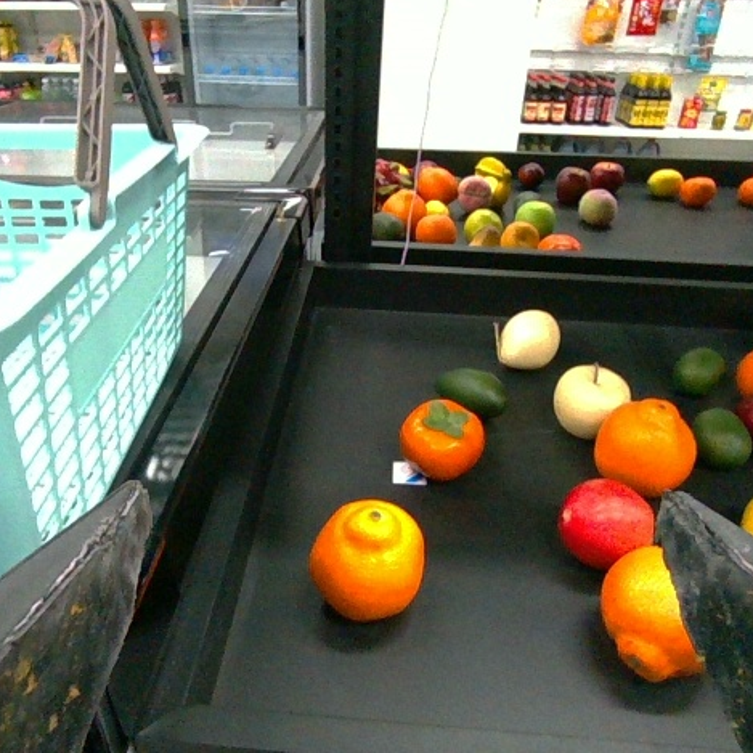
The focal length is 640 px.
### Distance, please: fingertips to the light blue basket at (5, 331). Answer in centimetres. Reply in plain English.
The separation between the fingertips and the light blue basket at (5, 331) measures 19.6 cm.

### Along the gripper's forward direction, how far do the fingertips have left to the handle at (109, 21) in centimetres? Reply in plain English.
The axial distance from the jaws to the handle at (109, 21) is 27.4 cm.

### how much to nudge the hand left or right for the handle at (109, 21)
Answer in centimetres. Reply in plain English.
The side offset from the fingertips to the handle at (109, 21) works out to 12.2 cm to the left.

### How should the TCP move vertically in its camera image, up or down, to point straight at the handle at (109, 21)? Reply in plain English.
To face the handle at (109, 21) head-on, the arm should shift in its camera frame up.

